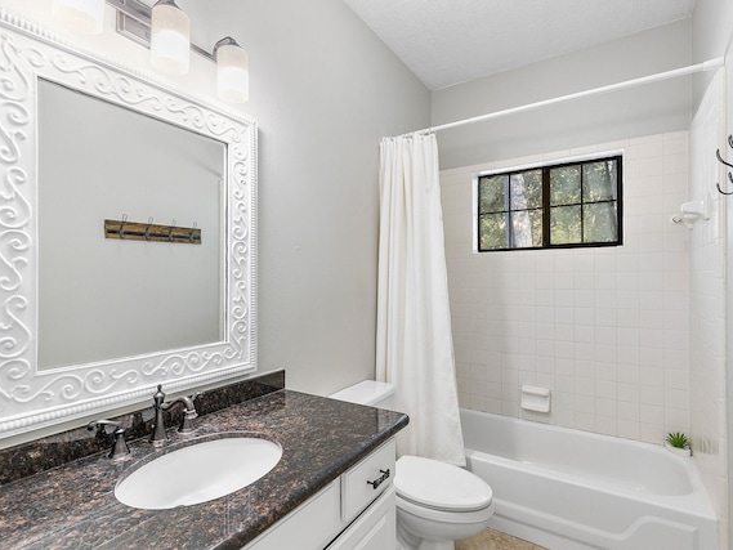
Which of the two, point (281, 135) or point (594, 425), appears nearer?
point (281, 135)

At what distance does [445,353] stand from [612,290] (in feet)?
3.68

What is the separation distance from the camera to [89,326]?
3.47 feet

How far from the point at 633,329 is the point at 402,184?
1.60m

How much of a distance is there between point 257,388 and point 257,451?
0.36m

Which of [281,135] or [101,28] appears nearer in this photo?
[101,28]

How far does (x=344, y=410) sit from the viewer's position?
1.30 meters

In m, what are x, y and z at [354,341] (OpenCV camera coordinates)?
(-0.06, 0.36, 2.05)

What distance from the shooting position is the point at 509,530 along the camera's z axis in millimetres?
1939

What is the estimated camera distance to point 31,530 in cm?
72

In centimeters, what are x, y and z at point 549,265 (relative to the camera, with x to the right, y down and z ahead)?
(120, -6, 242)

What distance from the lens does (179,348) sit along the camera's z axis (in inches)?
49.1

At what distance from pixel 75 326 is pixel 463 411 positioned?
93.4 inches

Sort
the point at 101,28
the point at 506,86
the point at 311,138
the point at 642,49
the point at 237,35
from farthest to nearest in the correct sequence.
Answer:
1. the point at 506,86
2. the point at 642,49
3. the point at 311,138
4. the point at 237,35
5. the point at 101,28

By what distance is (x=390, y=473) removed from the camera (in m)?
1.19

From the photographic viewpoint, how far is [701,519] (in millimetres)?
1461

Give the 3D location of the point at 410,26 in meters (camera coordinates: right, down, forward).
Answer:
(0.25, -1.40, 2.13)

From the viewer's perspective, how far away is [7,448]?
2.92ft

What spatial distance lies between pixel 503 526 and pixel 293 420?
4.81 feet

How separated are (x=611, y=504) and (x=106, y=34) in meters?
2.56

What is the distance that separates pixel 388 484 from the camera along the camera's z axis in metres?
1.19

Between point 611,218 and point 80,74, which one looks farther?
point 611,218

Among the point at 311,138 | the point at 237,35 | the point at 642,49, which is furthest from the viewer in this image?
the point at 642,49
